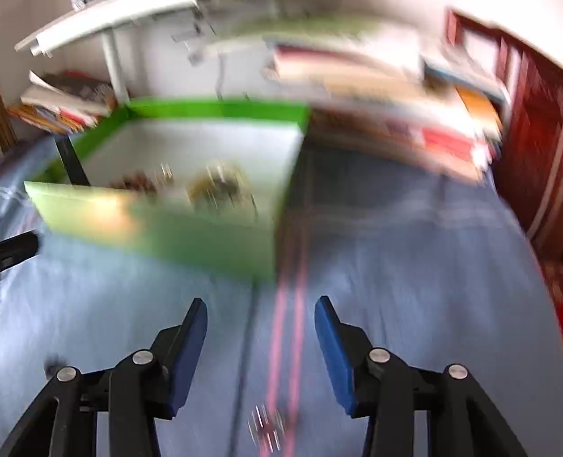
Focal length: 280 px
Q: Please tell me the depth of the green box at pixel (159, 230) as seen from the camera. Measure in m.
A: Estimated at 0.19 meters.
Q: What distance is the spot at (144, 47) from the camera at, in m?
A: About 0.45 meters from the camera.
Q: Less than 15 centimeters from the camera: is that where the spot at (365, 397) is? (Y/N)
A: Y
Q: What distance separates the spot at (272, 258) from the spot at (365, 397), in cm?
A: Straight line: 13 centimeters.
